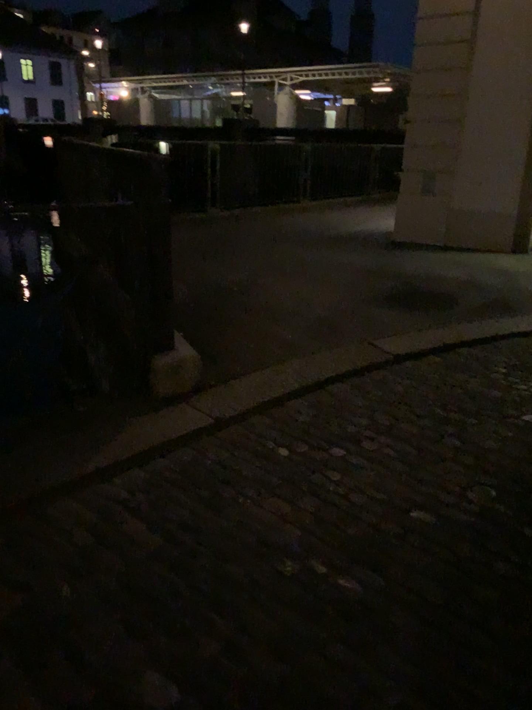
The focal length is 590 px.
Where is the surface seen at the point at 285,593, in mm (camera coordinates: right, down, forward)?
(63, 761, 1810)

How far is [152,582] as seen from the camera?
6.12ft

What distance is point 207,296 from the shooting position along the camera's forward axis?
475 cm

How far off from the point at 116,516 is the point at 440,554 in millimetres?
1180

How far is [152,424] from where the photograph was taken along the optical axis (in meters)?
2.83

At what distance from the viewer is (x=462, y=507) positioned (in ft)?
7.34

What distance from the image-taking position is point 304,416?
3033mm

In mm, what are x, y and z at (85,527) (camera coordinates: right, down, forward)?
(-656, 658, 2145)

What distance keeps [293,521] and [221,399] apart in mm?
1083

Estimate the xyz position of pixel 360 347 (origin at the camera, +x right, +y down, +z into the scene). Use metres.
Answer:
(0.64, 0.00, 3.92)

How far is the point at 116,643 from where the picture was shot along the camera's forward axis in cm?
163

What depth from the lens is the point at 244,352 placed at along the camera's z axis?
373 centimetres

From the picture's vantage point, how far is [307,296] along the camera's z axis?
4863 millimetres

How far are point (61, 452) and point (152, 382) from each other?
2.13ft

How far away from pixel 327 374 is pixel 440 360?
0.77m

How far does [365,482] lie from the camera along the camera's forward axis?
2.43m

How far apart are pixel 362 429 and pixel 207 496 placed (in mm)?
909
